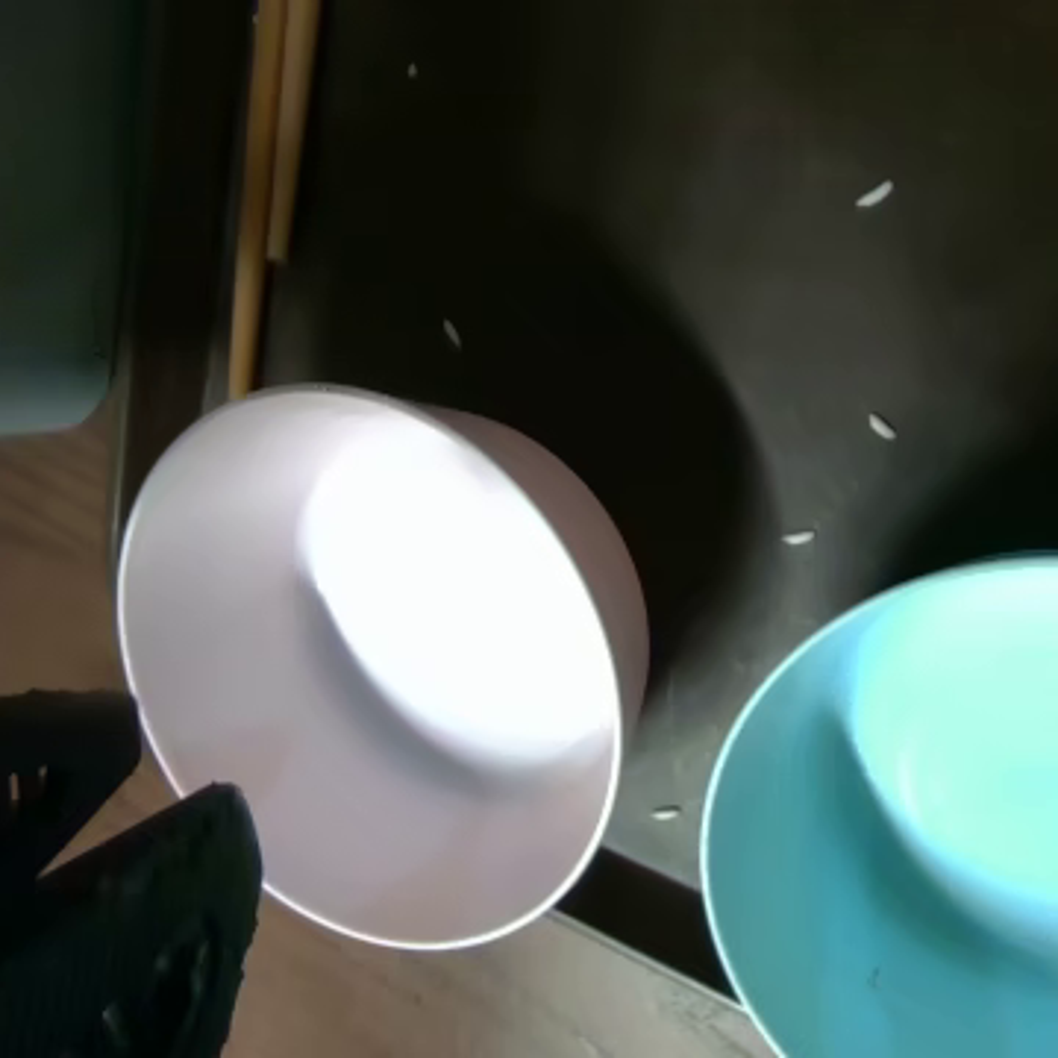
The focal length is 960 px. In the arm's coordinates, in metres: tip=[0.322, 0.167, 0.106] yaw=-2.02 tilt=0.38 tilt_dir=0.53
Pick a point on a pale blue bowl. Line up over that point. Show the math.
Pale blue bowl: pixel (1033, 686)
Where the gripper would land: (795, 648)
Offset right in the image ≈ 0.040 m
Offset up in the image ≈ -0.017 m
Image right, in the arm's axes = (cos(yaw), sin(yaw)) = (cos(-2.02), sin(-2.02)) = (-0.434, -0.901)
Image up, in the arm's axes = (-sin(yaw), cos(yaw)) = (0.901, -0.434)
Move = offset right · image right + offset up · image up = 0.040 · (-0.434, -0.901) + (-0.017) · (0.901, -0.434) = (-0.033, -0.029) m
Target = tip + move = (0.322, 0.167) + (-0.033, -0.029) = (0.289, 0.138) m
Distance to move = √((-0.033)² + (-0.029)²) = 0.044 m
Lined up before the move (within 0.02 m)? 0.044 ≥ 0.02, so no
